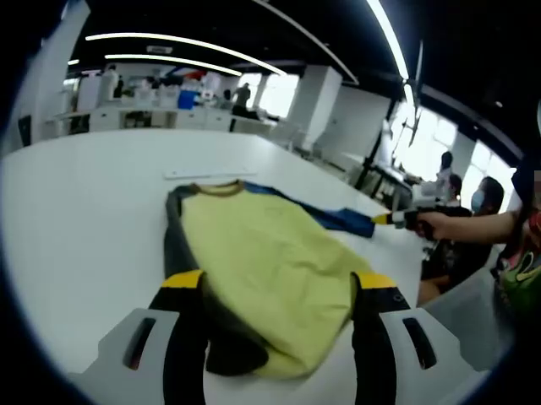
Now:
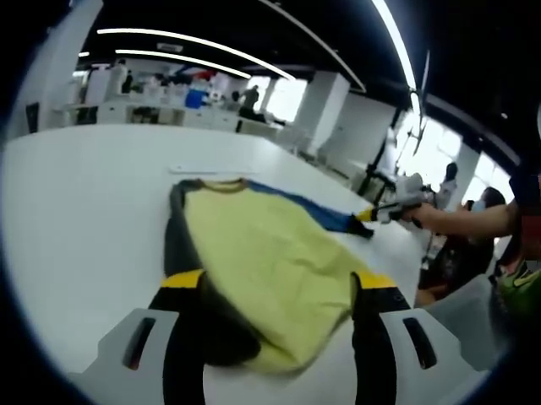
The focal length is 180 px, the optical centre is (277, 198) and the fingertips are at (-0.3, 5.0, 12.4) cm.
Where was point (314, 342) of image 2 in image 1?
[320, 346]
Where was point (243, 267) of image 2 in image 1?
[244, 272]
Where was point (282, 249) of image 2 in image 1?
[282, 251]
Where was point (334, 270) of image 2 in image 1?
[336, 271]
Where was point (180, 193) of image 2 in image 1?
[176, 200]
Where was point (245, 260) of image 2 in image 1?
[246, 265]
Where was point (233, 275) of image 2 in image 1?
[234, 281]
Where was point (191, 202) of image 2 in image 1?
[188, 207]
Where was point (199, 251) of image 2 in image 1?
[198, 260]
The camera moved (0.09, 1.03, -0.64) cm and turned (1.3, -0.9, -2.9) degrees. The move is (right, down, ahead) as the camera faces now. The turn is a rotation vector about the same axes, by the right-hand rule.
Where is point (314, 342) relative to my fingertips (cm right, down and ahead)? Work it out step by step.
In image 1: (320, 346)
Lens distortion: too large to triangulate
Depth ≈ 14.1 cm
Right of the camera ≈ 3.8 cm
Down from the camera ≈ 15.1 cm
From the fingertips = (right, down, depth) - fingertips = (3.8, 15.1, 14.1) - (-0.3, 5.0, 12.4) = (4.1, 10.1, 1.7) cm
Between the fingers? no
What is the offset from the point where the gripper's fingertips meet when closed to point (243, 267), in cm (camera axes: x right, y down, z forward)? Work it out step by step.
In image 1: (244, 272)
Lens distortion: small
Corrected for the turn = (244, 272) rotated by (-1.3, 0.9, 2.9) degrees = (243, 275)
Parallax in y = 275 - 267 = 8 px, too small to triangulate
Depth ≈ 22.1 cm
Right of the camera ≈ -4.4 cm
Down from the camera ≈ 9.0 cm
From the fingertips = (right, down, depth) - fingertips = (-4.4, 9.0, 22.1) - (-0.3, 5.0, 12.4) = (-4.1, 4.0, 9.7) cm
Between the fingers? no
